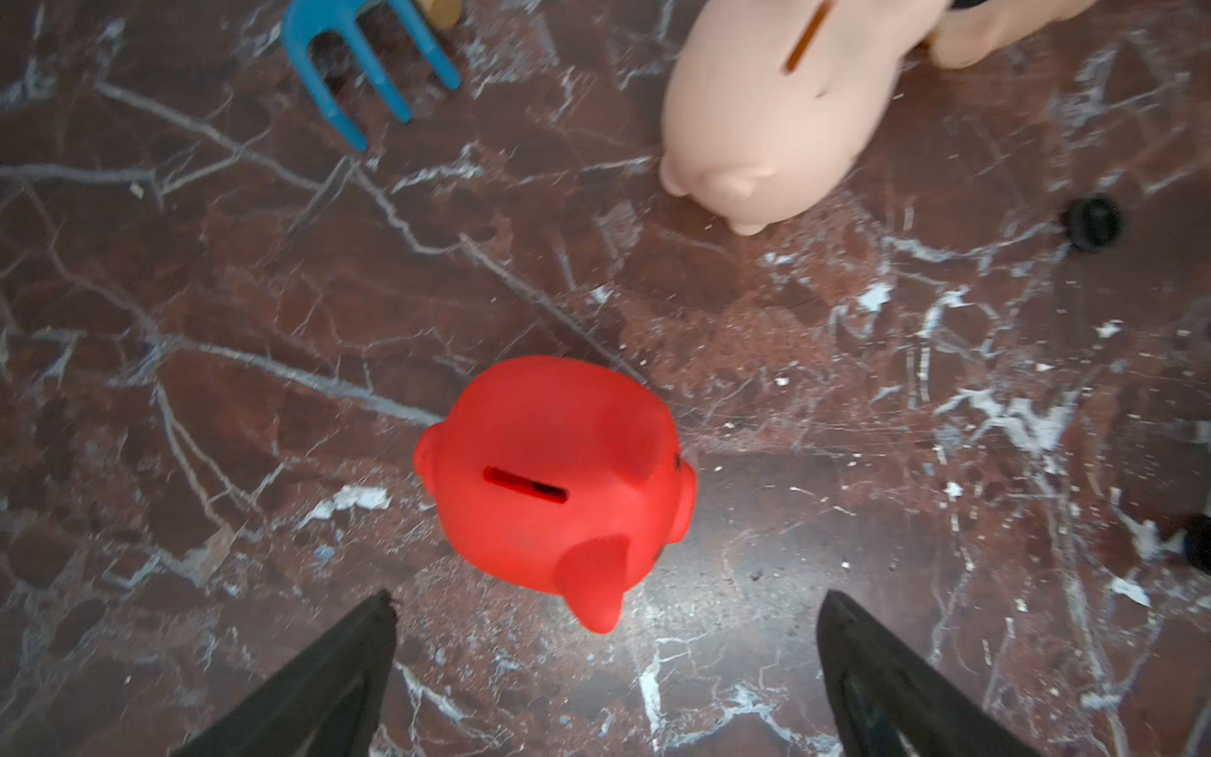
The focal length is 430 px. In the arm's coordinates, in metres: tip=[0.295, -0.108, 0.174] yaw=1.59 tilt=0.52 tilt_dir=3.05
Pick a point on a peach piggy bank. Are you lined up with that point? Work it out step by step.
Peach piggy bank: pixel (788, 69)
Spot straight below the gripper: (592, 532)
Offset right in the image ≈ 0.077 m
Offset up in the image ≈ 0.167 m
Image right, in the arm's axes = (cos(yaw), sin(yaw)) = (cos(1.59), sin(1.59)) = (-0.019, 1.000)
Image up, in the arm's axes = (-sin(yaw), cos(yaw)) = (-1.000, -0.019)
Move = offset right · image right + offset up · image up = 0.077 · (-0.019, 1.000) + 0.167 · (-1.000, -0.019) = (-0.168, 0.074) m
Target = tip + move = (0.295, -0.108) + (-0.168, 0.074) = (0.127, -0.034) m
Distance to move = √((-0.168)² + 0.074²) = 0.184 m
Lined up (within 0.02 m)? 0.184 ≥ 0.02, so no
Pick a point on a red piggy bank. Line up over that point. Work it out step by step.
Red piggy bank: pixel (561, 482)
Spot straight below the gripper: (592, 532)
Offset right in the image ≈ -0.012 m
Offset up in the image ≈ 0.017 m
Image right, in the arm's axes = (cos(yaw), sin(yaw)) = (cos(1.59), sin(1.59)) = (-0.019, 1.000)
Image up, in the arm's axes = (-sin(yaw), cos(yaw)) = (-1.000, -0.019)
Move = offset right · image right + offset up · image up = -0.012 · (-0.019, 1.000) + 0.017 · (-1.000, -0.019) = (-0.017, -0.012) m
Target = tip + move = (0.295, -0.108) + (-0.017, -0.012) = (0.278, -0.120) m
Distance to move = √((-0.017)² + (-0.012)²) = 0.021 m
Lined up already (within 0.02 m)? 0.021 ≥ 0.02, so no
